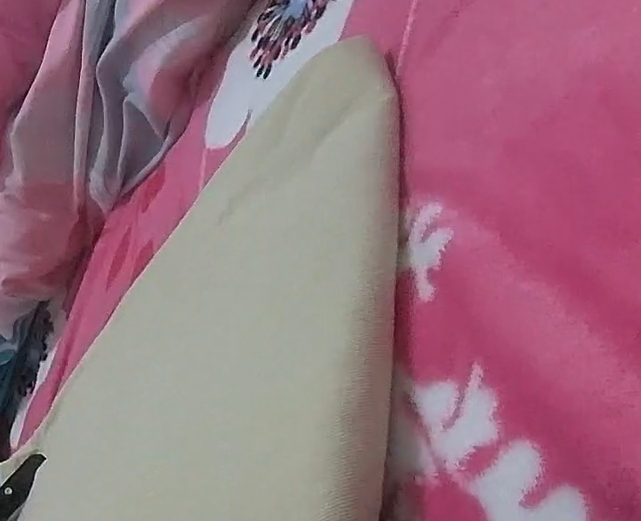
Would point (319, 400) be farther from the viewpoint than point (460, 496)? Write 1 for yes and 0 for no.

1

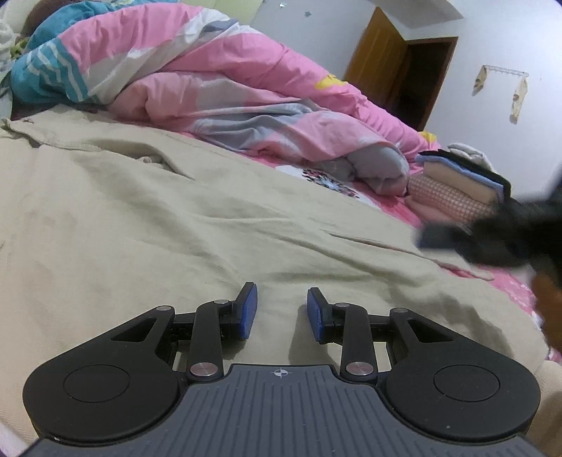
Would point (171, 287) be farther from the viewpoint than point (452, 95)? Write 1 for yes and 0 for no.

0

